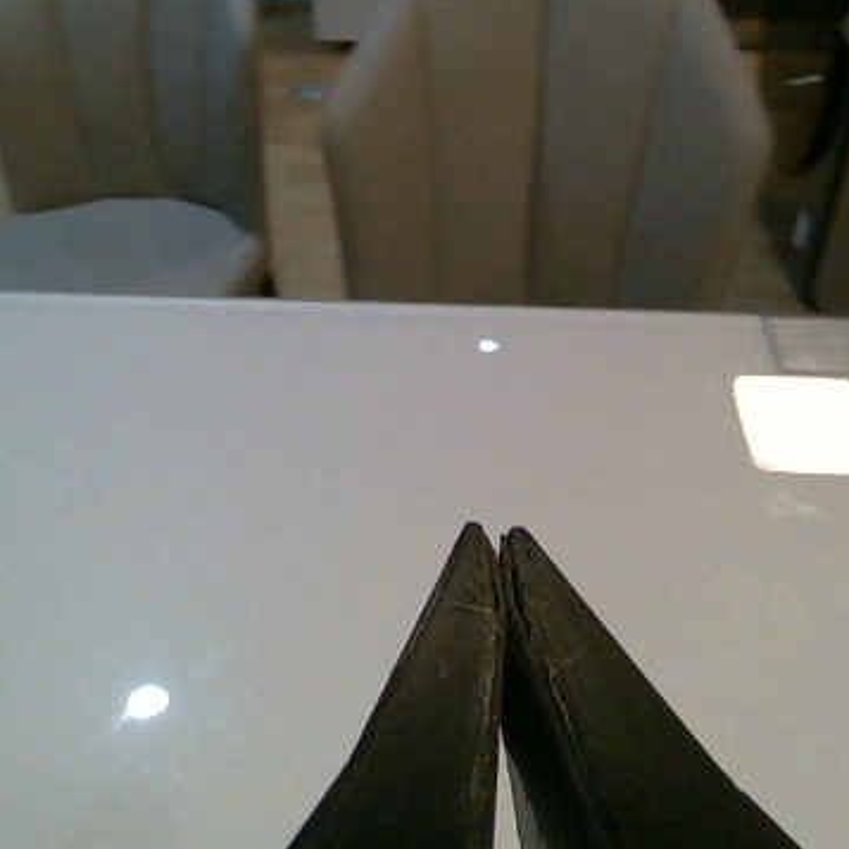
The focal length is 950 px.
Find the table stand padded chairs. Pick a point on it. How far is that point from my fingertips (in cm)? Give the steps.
Where the fingertips would meet: at (491, 559), depth ≈ 10.0 cm
Table stand padded chairs: at (550, 124), depth ≈ 99.5 cm
Ahead = object depth - fingertip depth = 99.5 - 10.0 = 89.5 cm
Right of the fingertips ≈ 13.2 cm
Down from the fingertips ≈ -25.6 cm
Total distance = √(ahead² + right² + down²) = √(89.5² + 13.2² + (-25.6)²) = 94.0 cm
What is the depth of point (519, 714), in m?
0.08
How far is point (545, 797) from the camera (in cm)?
7.6
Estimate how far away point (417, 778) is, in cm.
6.6
